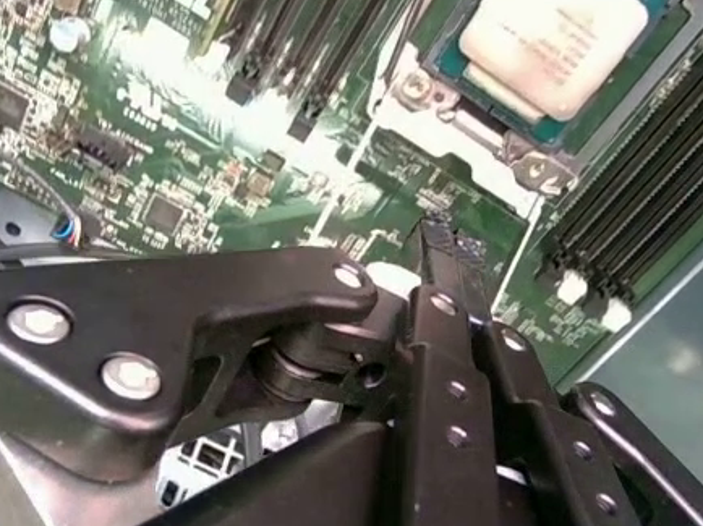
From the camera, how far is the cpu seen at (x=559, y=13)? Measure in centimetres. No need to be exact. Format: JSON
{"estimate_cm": 18}
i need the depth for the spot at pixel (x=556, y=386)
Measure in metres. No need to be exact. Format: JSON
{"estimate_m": 0.25}
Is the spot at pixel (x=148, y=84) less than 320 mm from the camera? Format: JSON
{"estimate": true}
